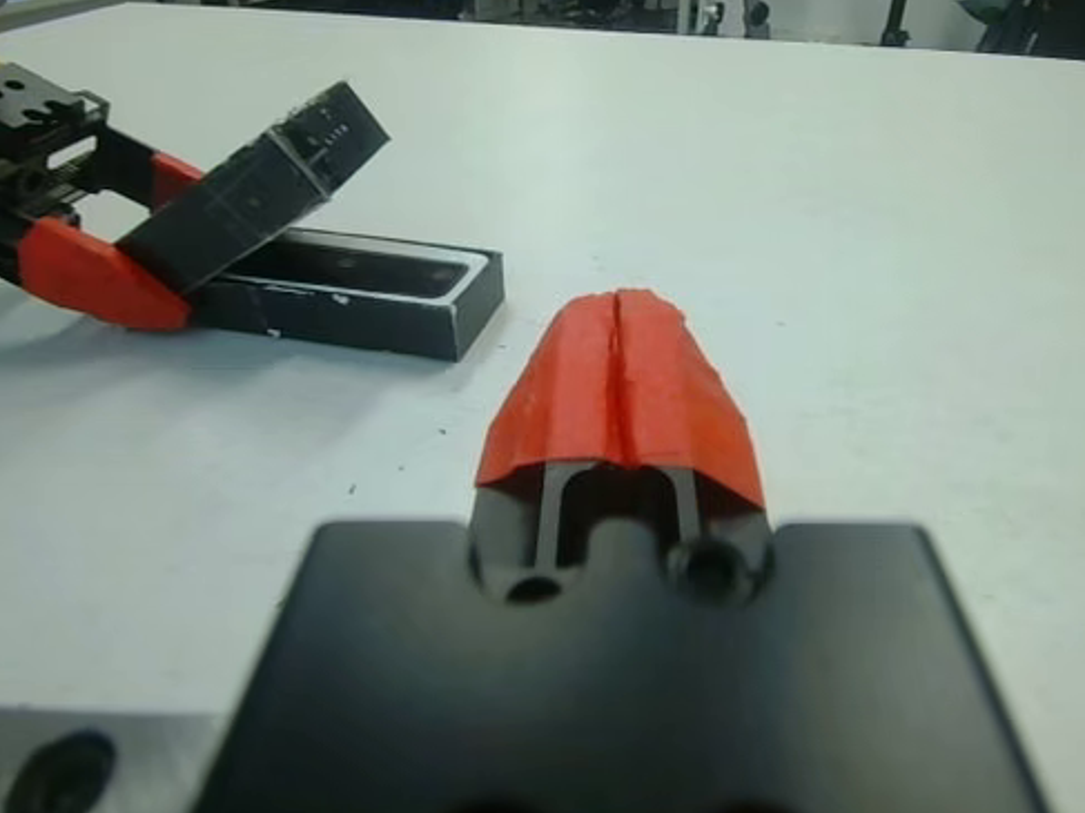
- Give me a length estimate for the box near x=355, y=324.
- About 9.5 cm.
